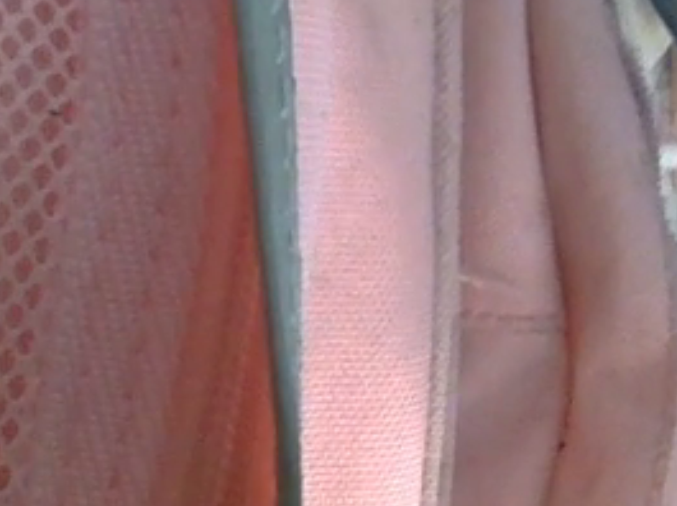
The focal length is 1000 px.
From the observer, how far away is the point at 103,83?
83 millimetres

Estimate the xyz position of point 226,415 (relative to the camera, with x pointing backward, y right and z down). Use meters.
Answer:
(-0.090, -0.010, 0.015)

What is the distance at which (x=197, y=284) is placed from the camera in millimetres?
89

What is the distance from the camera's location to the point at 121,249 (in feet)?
0.278

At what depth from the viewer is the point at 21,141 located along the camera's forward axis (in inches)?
3.06

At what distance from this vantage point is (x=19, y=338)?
0.257 feet

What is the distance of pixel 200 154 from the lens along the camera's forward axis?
0.089 m

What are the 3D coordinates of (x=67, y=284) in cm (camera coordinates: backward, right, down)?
(-8.1, -2.3, 0.3)

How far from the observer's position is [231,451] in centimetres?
9.0

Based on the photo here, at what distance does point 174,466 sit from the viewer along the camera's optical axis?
0.289 feet

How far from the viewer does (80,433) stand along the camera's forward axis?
83 mm
